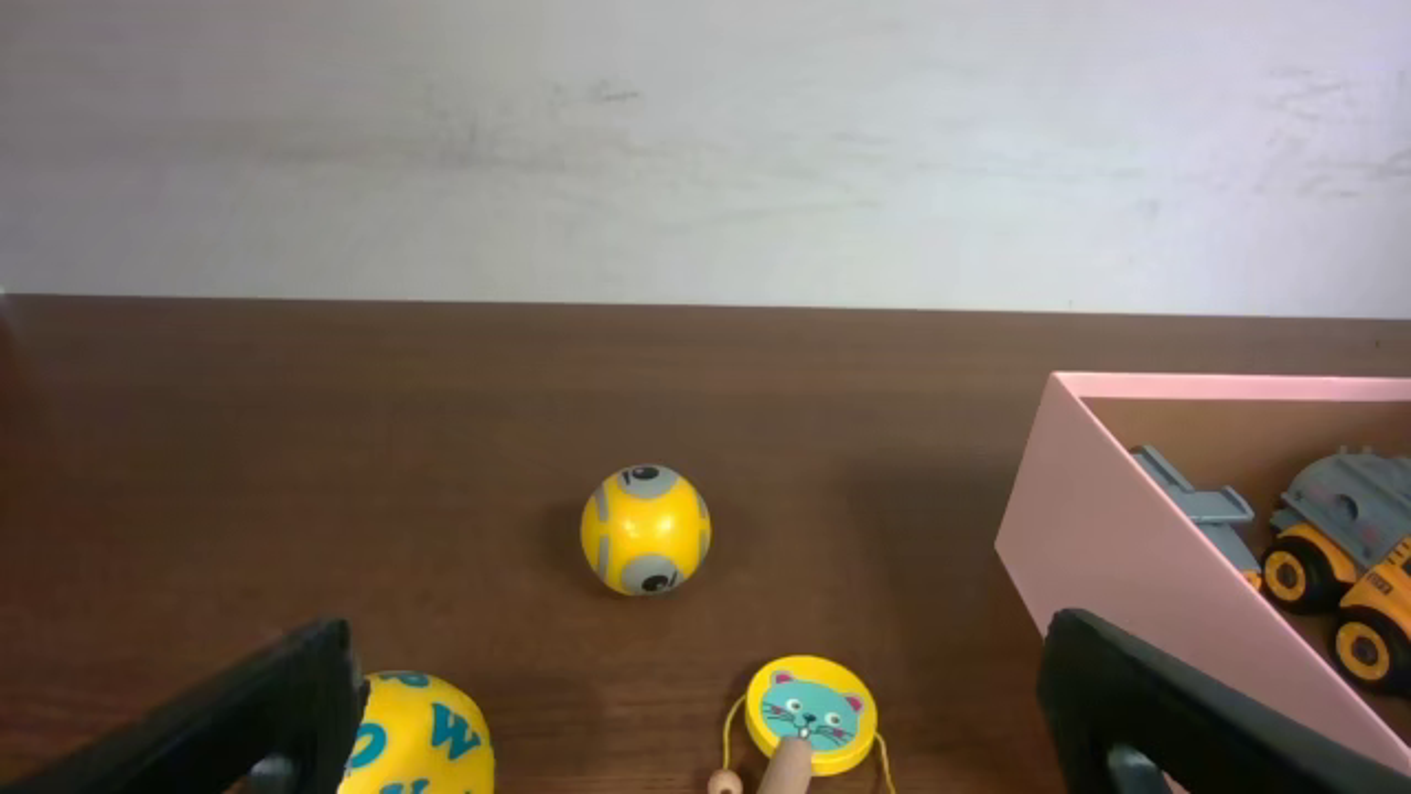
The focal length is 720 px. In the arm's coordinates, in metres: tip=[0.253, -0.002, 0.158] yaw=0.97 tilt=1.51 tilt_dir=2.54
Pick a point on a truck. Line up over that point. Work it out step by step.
Truck: at (1334, 563)
Spot straight below the gripper: below the picture
Gap right in the picture ≈ 0.284 m
Gap up in the picture ≈ 0.169 m
Picture right, in the arm's axes = (cos(yaw), sin(yaw)) = (cos(0.97), sin(0.97)) = (0.565, 0.825)
Picture up, in the arm's axes = (-sin(yaw), cos(yaw)) = (-0.825, 0.565)
Move = gap right × picture right + gap up × picture up = 0.284 × (0.565, 0.825) + 0.169 × (-0.825, 0.565) = (0.021, 0.330) m
Target = tip + move = (0.253, -0.002) + (0.021, 0.330) = (0.274, 0.328) m
Distance to move = √(0.021² + 0.330²) = 0.331 m
Already lined up (within 0.02 m)? 0.331 ≥ 0.02, so no
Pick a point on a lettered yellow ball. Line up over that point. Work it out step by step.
Lettered yellow ball: at (424, 753)
Spot straight below the gripper: below the picture
Gap right in the picture ≈ -0.072 m
Gap up in the picture ≈ 0.056 m
Picture right, in the arm's axes = (cos(yaw), sin(yaw)) = (cos(0.97), sin(0.97)) = (0.565, 0.825)
Picture up, in the arm's axes = (-sin(yaw), cos(yaw)) = (-0.825, 0.565)
Move = gap right × picture right + gap up × picture up = -0.072 × (0.565, 0.825) + 0.056 × (-0.825, 0.565) = (-0.087, -0.028) m
Target = tip + move = (0.253, -0.002) + (-0.087, -0.028) = (0.166, -0.030) m
Distance to move = √((-0.087)² + (-0.028)²) = 0.091 m
Already lined up (within 0.02 m)? 0.091 ≥ 0.02, so no
